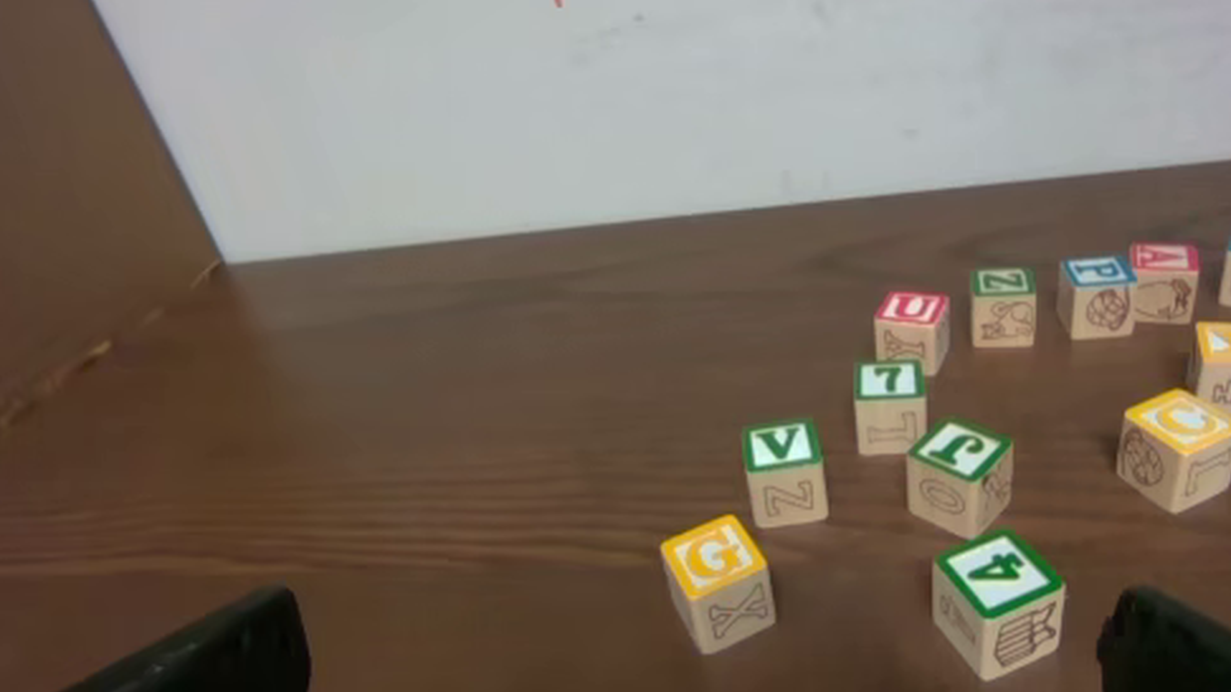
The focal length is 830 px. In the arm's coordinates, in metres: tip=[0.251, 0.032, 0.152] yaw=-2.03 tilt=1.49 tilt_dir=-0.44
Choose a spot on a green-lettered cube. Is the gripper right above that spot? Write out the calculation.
Green-lettered cube: at (999, 584)
Spot straight below the gripper: below the picture
Error right in the picture ~ 0.076 m
Error up in the picture ~ 0.119 m
Picture right, in the arm's axes = (cos(yaw), sin(yaw)) = (cos(-2.03), sin(-2.03)) = (-0.443, -0.896)
Picture up, in the arm's axes = (-sin(yaw), cos(yaw)) = (0.896, -0.443)
Move = error right * picture right + error up * picture up = 0.076 * (-0.443, -0.896) + 0.119 * (0.896, -0.443) = (0.073, -0.121) m
New position = tip + move = (0.251, 0.032) + (0.073, -0.121) = (0.324, -0.089) m
Length of the move = sqrt(0.073**2 + (-0.121)**2) = 0.141 m
Lined up (within 0.02 m)? 0.141 >= 0.02, so no
